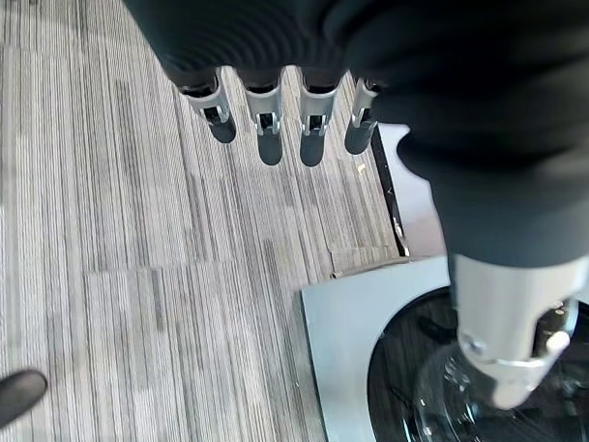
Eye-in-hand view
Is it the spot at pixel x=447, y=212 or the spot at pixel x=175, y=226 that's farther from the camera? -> the spot at pixel x=175, y=226
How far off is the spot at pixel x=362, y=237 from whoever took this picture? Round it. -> roughly 1.07 m
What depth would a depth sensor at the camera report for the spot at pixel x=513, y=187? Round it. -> roughly 0.06 m
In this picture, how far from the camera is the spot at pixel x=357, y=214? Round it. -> roughly 1.10 m
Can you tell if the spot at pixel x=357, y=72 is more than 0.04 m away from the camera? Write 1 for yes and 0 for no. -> 1
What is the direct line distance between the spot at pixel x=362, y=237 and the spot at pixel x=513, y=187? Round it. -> roughly 1.04 m
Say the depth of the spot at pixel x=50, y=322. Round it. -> roughly 0.50 m
